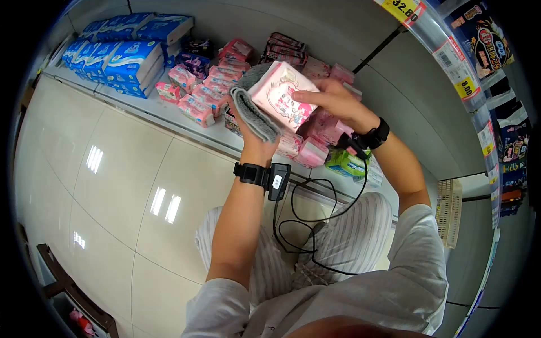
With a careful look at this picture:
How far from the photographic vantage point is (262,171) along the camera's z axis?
1.047 feet

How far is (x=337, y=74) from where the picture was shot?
518mm

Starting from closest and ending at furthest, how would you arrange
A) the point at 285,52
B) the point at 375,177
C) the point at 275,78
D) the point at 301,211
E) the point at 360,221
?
the point at 275,78 < the point at 360,221 < the point at 285,52 < the point at 375,177 < the point at 301,211

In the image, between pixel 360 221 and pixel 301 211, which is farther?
pixel 301 211

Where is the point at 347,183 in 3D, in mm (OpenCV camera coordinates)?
(292, 62, 682)

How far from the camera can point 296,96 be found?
0.266 metres

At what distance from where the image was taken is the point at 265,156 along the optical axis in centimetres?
32.5

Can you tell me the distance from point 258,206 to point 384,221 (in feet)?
1.146

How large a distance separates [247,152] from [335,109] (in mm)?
175

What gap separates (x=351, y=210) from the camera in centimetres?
45.5

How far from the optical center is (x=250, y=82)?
13.11 inches

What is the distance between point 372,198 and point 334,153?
0.247 m

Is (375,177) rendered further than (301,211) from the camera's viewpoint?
No

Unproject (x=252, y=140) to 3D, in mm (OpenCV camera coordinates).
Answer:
(-45, -50, 307)

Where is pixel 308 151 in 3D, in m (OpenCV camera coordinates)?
(0.098, -0.053, 0.541)

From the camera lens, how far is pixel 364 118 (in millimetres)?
266

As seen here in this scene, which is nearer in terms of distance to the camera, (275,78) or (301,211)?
(275,78)

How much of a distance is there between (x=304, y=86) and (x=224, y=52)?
503 mm

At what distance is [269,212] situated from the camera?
734 millimetres

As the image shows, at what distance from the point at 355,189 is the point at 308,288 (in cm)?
48.8

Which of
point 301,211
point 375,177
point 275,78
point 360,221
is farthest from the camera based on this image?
point 301,211

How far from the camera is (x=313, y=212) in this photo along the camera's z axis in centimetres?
81.2

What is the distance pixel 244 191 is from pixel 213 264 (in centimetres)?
14.8
